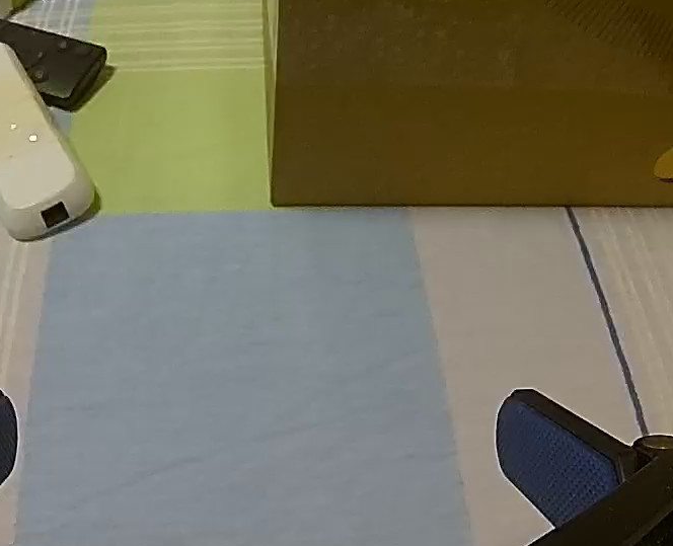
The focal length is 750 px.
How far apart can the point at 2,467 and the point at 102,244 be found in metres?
0.18

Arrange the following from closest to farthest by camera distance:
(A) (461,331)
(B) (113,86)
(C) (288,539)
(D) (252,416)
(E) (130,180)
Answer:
(C) (288,539) → (D) (252,416) → (A) (461,331) → (E) (130,180) → (B) (113,86)

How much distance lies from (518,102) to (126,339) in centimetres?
16.9

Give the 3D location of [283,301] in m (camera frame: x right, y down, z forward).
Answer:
(-0.020, 0.011, 0.283)

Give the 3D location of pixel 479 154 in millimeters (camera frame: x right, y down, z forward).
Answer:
(57, -46, 295)

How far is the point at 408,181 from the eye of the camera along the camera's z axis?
0.30 meters

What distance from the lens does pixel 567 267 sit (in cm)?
30.7

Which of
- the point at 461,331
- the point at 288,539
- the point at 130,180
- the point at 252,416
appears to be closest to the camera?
the point at 288,539

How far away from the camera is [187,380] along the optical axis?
258mm

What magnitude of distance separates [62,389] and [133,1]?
0.24 metres

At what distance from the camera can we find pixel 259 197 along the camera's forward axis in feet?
1.03

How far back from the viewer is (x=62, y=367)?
255 mm

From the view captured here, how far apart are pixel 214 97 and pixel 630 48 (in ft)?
0.63

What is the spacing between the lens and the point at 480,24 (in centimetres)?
24.6

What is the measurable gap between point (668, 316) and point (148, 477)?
21.3cm

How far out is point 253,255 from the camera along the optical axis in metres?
0.29

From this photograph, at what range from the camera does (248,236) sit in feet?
0.99

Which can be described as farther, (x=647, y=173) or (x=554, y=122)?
(x=647, y=173)

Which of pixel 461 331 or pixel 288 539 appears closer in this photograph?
pixel 288 539

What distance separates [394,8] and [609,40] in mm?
82

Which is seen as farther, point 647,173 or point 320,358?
point 647,173

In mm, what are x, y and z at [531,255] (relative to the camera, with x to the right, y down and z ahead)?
(81, -6, 309)

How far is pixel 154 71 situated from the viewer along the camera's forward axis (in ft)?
1.18
